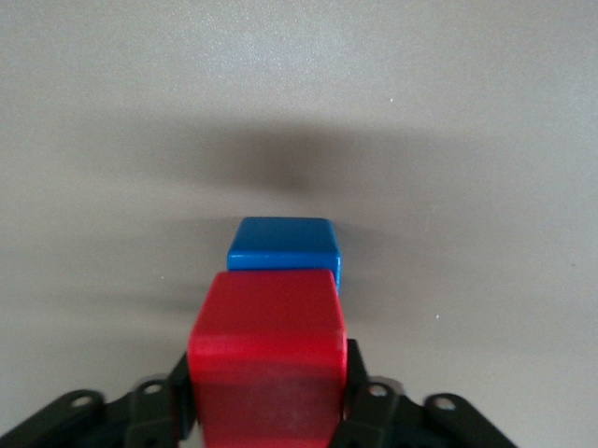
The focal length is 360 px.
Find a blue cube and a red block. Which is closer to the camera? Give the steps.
Blue cube: pixel (266, 243), depth ≈ 16.6 cm
Red block: pixel (266, 354), depth ≈ 11.6 cm
Comparison: 11.6 < 16.6
Closer to the camera: red block
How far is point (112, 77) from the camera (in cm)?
17.3
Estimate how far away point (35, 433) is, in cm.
9.5
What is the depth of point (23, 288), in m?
0.210
